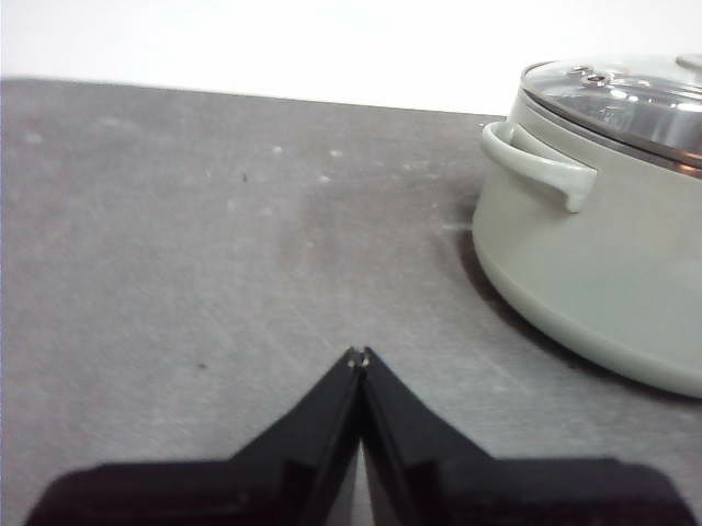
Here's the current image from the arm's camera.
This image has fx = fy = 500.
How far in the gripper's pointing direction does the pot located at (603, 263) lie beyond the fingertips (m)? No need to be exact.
0.13m

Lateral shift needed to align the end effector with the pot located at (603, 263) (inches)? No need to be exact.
right: 5in

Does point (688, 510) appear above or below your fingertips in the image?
below

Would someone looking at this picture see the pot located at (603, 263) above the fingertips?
yes

